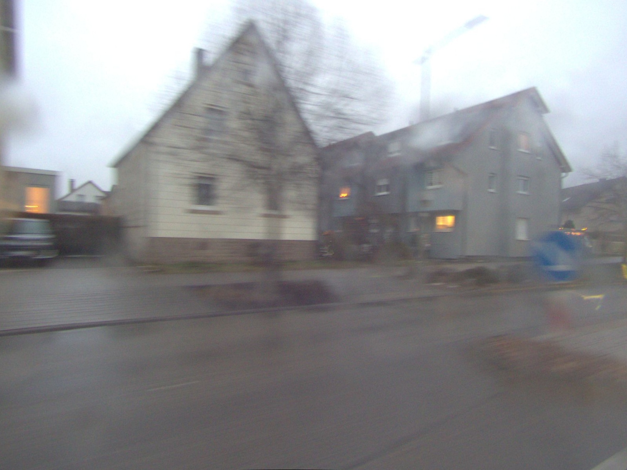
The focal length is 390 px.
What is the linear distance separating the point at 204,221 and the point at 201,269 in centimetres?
289

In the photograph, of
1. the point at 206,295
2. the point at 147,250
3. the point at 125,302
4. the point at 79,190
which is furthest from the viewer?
the point at 79,190

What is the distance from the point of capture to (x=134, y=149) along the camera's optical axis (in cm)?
1592

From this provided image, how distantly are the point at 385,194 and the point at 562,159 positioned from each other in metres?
14.2

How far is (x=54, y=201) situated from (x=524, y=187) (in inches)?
1178

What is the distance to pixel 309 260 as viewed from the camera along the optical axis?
57.1 feet

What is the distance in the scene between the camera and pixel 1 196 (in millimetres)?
19853

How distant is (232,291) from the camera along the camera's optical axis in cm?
902

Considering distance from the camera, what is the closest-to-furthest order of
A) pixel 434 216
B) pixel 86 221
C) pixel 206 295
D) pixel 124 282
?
1. pixel 206 295
2. pixel 124 282
3. pixel 86 221
4. pixel 434 216

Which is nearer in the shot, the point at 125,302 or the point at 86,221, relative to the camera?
the point at 125,302

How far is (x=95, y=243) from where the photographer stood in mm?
17262

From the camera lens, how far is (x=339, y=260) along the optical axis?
17254 millimetres

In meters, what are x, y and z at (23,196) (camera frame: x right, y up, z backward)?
(-16.13, 2.06, -20.60)

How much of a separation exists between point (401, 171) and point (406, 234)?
4.30 m

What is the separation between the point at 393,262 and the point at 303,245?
4.54 metres

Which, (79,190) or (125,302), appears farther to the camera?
(79,190)

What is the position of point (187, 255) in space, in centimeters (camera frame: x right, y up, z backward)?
(-500, -79, -1501)

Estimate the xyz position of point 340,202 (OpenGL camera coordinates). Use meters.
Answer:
(0.70, 0.81, -10.02)

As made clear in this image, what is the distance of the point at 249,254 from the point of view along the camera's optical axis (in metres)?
16.6

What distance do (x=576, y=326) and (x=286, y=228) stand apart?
12.6m

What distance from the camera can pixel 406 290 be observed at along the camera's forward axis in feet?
36.8

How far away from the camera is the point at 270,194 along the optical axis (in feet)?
33.0

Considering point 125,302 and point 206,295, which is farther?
point 206,295
